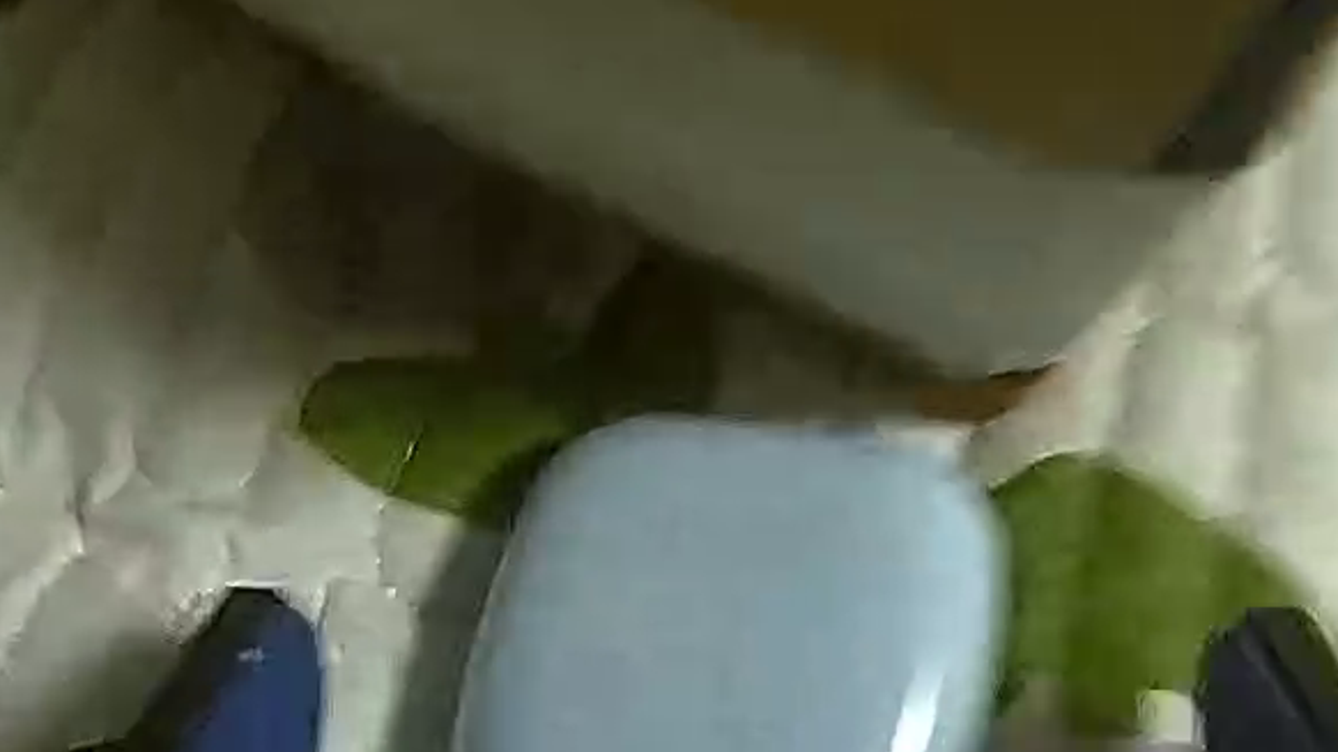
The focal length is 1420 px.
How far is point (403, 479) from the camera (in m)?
0.141
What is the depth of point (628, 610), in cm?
12.1
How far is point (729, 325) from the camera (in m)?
0.155
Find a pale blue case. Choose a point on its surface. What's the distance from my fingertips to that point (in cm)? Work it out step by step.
Where the fingertips would meet: at (778, 629), depth ≈ 12.9 cm
Pale blue case: at (734, 697), depth ≈ 11.6 cm
Forward = object depth − fingertip depth = 11.6 − 12.9 = -1.3 cm
Right of the fingertips ≈ -0.4 cm
Down from the fingertips ≈ 0.2 cm
Distance = √(forward² + right² + down²) = √((-1.3)² + (-0.4)² + 0.2²) = 1.4 cm
